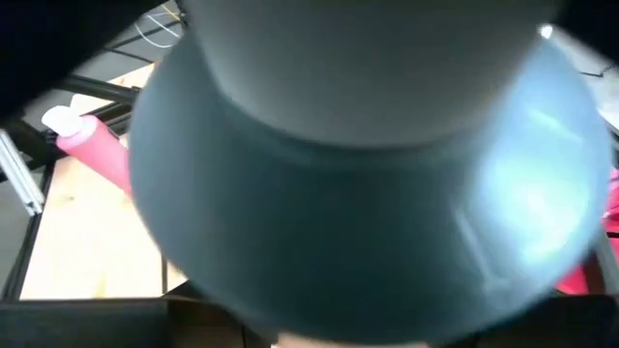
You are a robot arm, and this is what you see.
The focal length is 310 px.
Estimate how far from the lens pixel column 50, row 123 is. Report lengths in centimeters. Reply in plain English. 32.5 centimeters from the camera.
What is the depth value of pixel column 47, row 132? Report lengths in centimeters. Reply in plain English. It's about 53.6 centimeters away.
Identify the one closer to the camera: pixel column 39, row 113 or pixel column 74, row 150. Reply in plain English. Pixel column 74, row 150 is in front.
